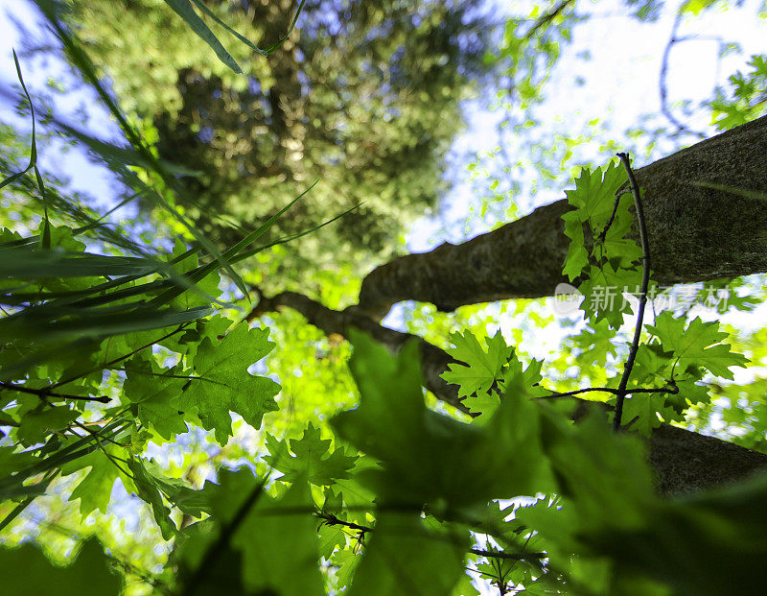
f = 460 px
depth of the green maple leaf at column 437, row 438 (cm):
14.7
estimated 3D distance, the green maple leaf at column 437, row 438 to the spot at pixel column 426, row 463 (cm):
0.9
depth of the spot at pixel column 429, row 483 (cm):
14.9
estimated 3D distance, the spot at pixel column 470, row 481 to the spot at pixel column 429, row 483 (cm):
1.3
